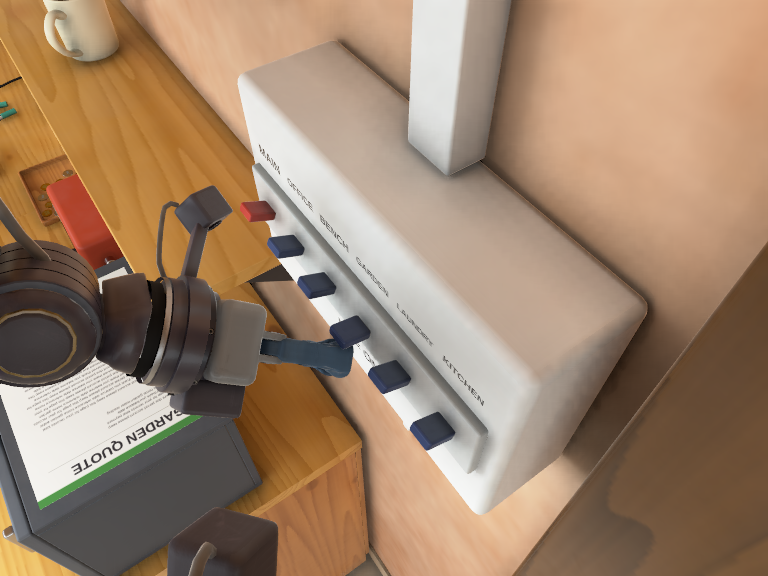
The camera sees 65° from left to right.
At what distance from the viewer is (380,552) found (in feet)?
4.98

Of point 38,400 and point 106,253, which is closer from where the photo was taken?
point 38,400

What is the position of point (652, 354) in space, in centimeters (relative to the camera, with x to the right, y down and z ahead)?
(14.2, 3.5, 31.8)

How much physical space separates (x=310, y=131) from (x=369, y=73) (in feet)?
0.24

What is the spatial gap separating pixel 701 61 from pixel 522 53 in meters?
0.09

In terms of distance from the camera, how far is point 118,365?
0.32 metres

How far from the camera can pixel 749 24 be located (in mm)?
201

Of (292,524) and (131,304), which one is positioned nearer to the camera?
(131,304)

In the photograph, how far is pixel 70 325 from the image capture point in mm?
294

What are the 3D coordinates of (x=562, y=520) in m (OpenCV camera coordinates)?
(0.109, 0.142, 0.367)

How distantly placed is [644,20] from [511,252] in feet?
0.41

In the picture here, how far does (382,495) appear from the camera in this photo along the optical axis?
1.14 metres

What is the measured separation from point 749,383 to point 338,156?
24.7 centimetres

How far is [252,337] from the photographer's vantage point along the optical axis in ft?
1.12

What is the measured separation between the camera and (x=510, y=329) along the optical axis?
11.26 inches

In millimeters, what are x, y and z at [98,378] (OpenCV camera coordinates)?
(-381, 121, 799)

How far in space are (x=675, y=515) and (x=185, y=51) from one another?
811mm

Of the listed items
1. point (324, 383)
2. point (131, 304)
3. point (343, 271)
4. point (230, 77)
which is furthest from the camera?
point (324, 383)

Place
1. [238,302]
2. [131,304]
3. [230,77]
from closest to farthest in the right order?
[131,304], [238,302], [230,77]

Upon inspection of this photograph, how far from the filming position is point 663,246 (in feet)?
0.91

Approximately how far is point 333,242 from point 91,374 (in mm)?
557

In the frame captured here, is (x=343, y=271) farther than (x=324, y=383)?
No

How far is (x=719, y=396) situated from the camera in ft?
0.69
